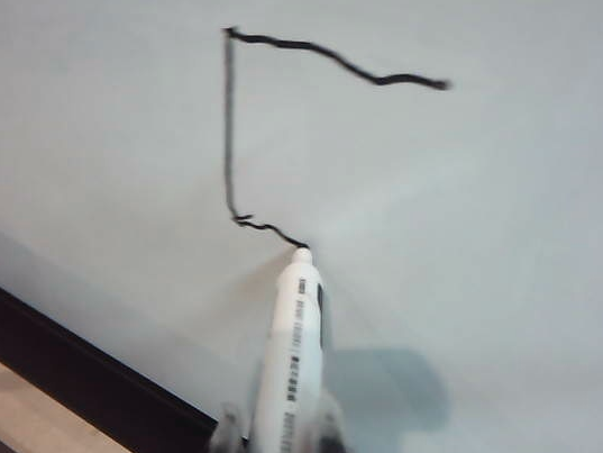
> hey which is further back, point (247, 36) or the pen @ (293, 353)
My answer is point (247, 36).
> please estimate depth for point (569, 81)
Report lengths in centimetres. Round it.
Somewhere near 11 centimetres.
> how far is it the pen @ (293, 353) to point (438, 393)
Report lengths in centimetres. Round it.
They're about 9 centimetres apart.
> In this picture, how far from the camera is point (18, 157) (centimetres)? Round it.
That's 26 centimetres.
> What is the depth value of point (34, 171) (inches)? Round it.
10 inches from the camera.
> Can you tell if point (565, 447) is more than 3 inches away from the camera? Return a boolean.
True
